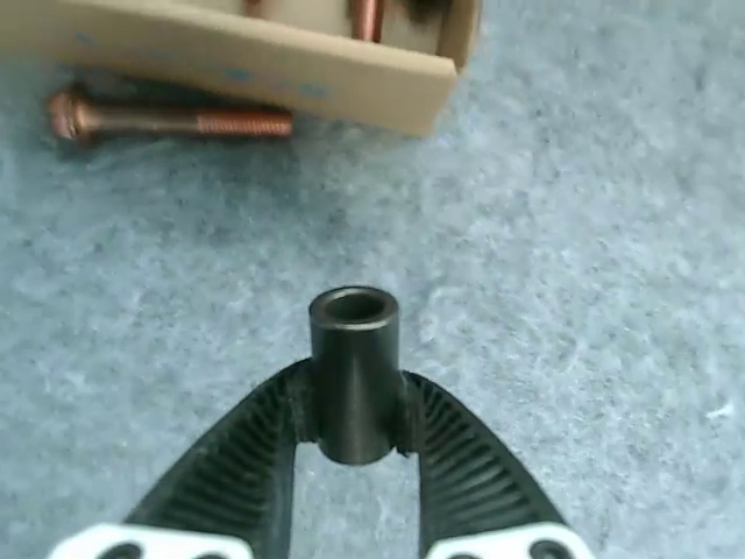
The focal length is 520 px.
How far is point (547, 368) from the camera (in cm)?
18.6
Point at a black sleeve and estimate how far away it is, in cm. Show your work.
Location: (352, 372)
Endpoints: (352, 287), (363, 464)
Apparent size = sqrt((363 - 352)^2 + (464 - 287)^2) = 177 px
Real size ≈ 3.8 cm
Distance = focal length * real size / apparent size = 520 * 3.8 / 177 = 11.2 cm
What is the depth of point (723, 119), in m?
0.194
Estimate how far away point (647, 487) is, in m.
0.188
